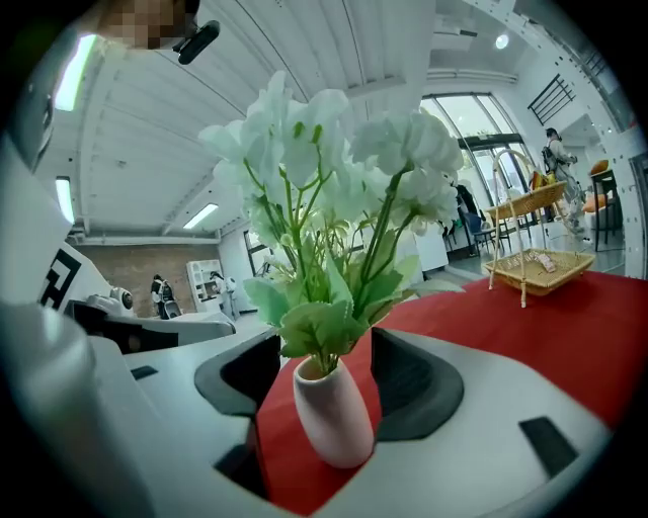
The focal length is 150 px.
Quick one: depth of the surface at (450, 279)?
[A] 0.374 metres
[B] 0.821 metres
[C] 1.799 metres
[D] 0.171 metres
[C] 1.799 metres
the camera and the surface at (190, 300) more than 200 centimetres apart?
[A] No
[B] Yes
[B] Yes
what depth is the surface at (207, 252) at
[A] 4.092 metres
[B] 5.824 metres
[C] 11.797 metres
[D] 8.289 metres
[A] 4.092 metres
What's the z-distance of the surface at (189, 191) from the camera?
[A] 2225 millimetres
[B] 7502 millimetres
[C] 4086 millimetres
[A] 2225 millimetres
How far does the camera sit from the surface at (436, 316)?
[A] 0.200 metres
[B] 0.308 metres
[B] 0.308 metres
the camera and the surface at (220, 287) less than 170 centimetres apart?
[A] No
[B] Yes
[A] No
